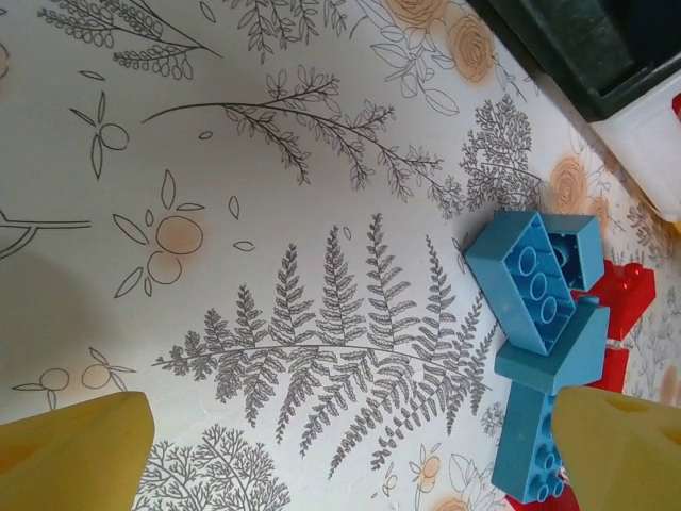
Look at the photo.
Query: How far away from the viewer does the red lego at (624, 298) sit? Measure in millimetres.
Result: Around 225 mm.
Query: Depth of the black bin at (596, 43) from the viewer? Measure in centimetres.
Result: It's about 16.1 cm away.
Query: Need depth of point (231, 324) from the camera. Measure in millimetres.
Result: 130 mm.
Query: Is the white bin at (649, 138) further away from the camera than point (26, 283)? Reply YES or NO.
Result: YES
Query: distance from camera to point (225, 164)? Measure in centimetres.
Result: I'd say 12.3 cm.
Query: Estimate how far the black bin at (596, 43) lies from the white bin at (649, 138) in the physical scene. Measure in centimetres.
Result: I'd say 6.7 cm.
